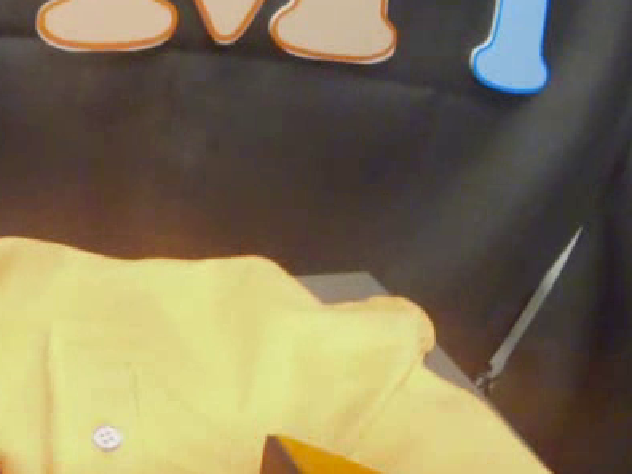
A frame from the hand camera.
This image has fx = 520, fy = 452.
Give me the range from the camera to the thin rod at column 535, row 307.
around 989 mm

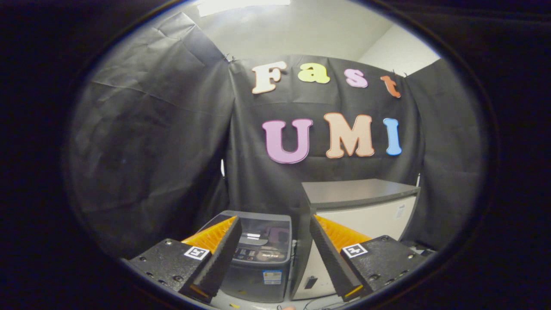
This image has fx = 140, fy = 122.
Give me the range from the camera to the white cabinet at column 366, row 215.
around 268 mm

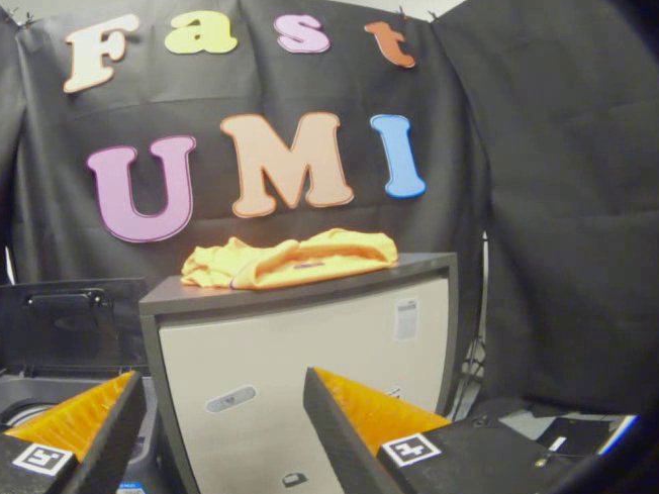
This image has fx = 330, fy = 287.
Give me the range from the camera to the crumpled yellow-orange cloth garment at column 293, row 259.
around 398 mm

